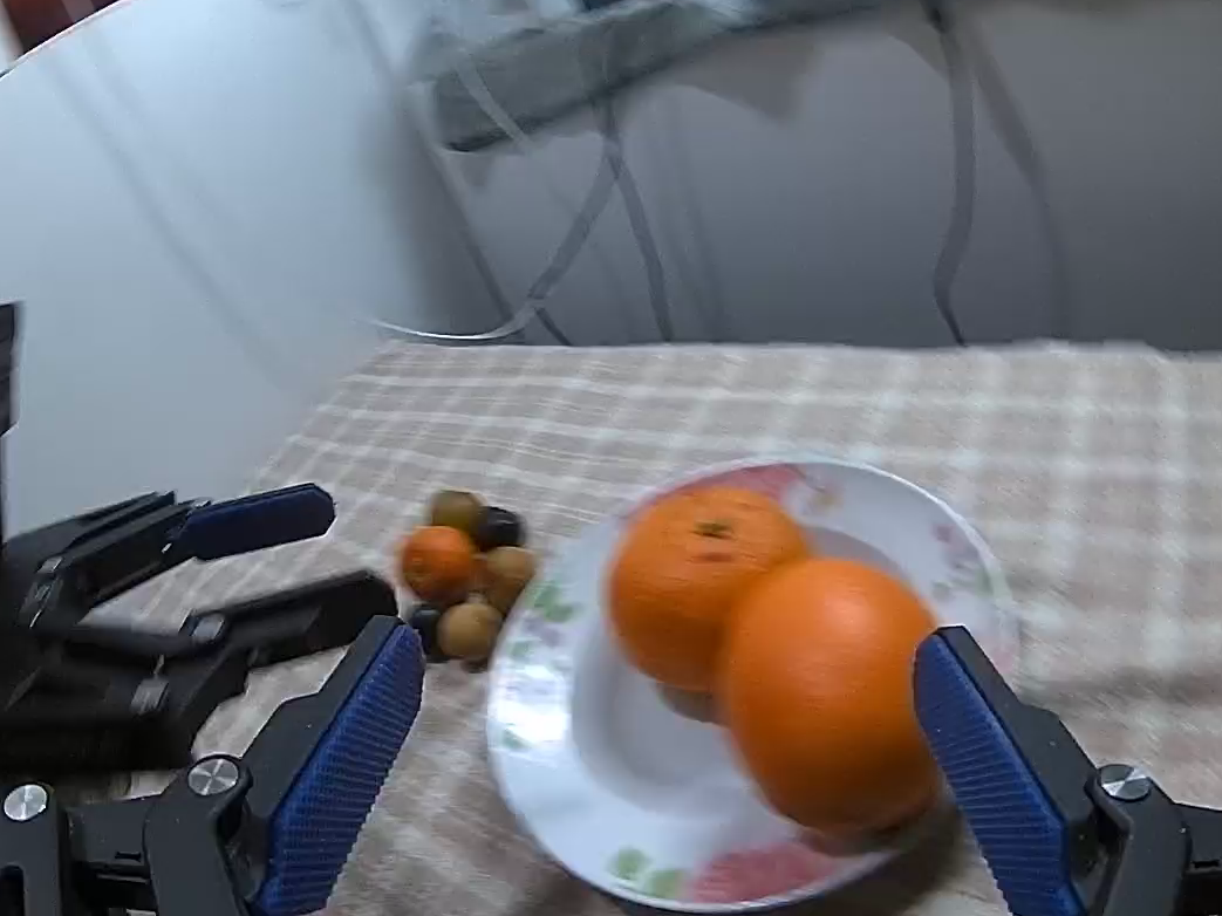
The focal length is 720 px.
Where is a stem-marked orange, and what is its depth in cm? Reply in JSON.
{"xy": [702, 582], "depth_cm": 21.9}
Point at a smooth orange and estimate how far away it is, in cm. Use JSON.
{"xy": [826, 688], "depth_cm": 15.7}
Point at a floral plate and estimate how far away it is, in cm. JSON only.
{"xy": [538, 743], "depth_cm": 22.9}
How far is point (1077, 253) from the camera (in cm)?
42.1
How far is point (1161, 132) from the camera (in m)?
0.33
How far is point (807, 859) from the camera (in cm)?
17.0
